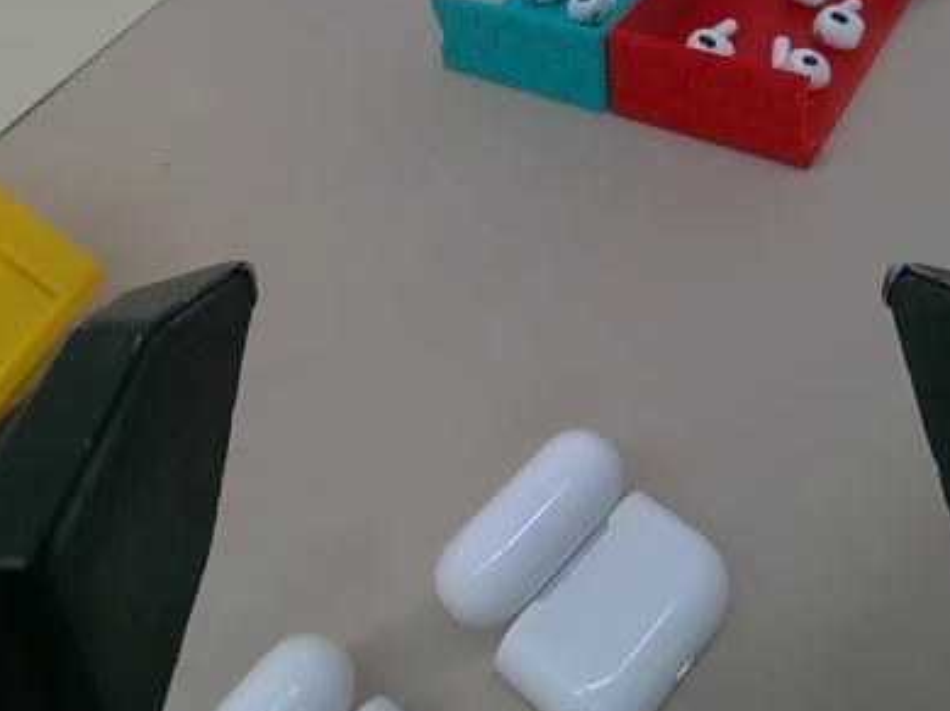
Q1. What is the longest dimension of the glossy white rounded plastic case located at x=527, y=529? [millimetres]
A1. about 47mm

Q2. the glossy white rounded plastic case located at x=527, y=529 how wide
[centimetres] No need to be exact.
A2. about 2cm

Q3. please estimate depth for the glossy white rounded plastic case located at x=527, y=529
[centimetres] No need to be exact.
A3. about 19cm

